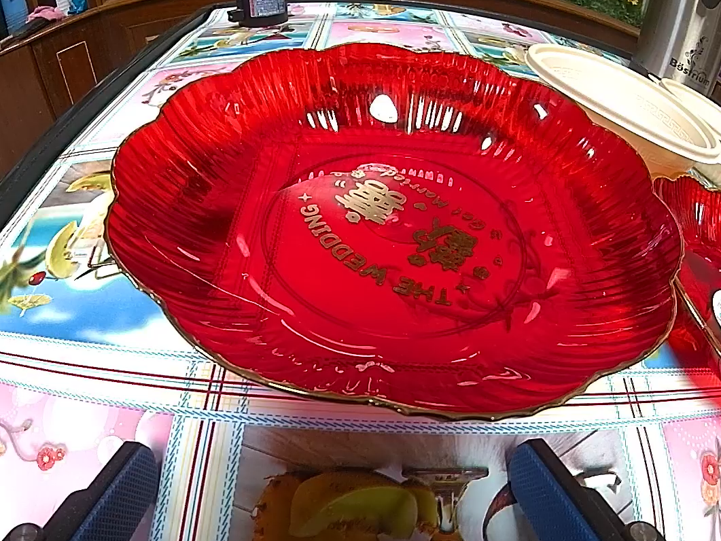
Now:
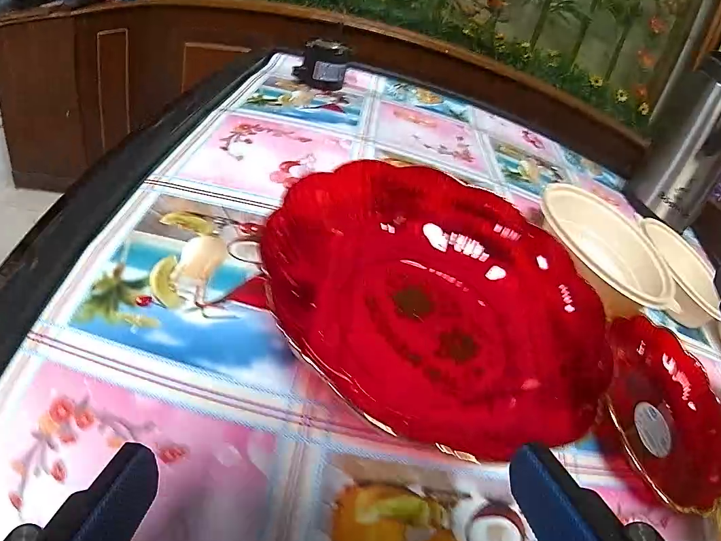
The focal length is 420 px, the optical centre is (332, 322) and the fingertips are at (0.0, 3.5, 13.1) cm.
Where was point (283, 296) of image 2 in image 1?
[167, 229]
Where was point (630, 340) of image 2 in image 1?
[684, 208]
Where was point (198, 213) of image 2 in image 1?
[105, 170]
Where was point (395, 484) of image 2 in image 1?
[355, 468]
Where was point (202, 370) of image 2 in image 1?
[89, 344]
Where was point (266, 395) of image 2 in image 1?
[162, 361]
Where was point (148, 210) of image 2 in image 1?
[57, 183]
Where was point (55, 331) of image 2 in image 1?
out of view
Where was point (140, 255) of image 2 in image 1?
[41, 231]
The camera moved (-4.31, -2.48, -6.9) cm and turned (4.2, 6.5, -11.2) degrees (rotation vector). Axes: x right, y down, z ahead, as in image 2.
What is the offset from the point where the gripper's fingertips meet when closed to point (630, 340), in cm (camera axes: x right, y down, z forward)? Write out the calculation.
Match in image 1: (684, 208)
Lens distortion: too large to triangulate
Estimated depth ≈ 25.6 cm
Right of the camera ≈ 22.3 cm
Down from the camera ≈ 1.3 cm
From the fingertips = (right, down, depth) - fingertips = (22.3, 1.3, 25.6) - (0.0, 3.5, 13.1) = (22.3, -2.2, 12.5) cm
Is that point where the fingertips would close? no
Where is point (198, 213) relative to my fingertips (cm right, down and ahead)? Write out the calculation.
Match in image 1: (105, 170)
Lens distortion: too large to triangulate
Estimated depth ≈ 25.9 cm
Right of the camera ≈ -8.8 cm
Down from the camera ≈ -7.2 cm
From the fingertips = (right, down, depth) - fingertips = (-8.8, -7.2, 25.9) - (0.0, 3.5, 13.1) = (-8.8, -10.7, 12.8) cm
Is that point where the fingertips would close? no
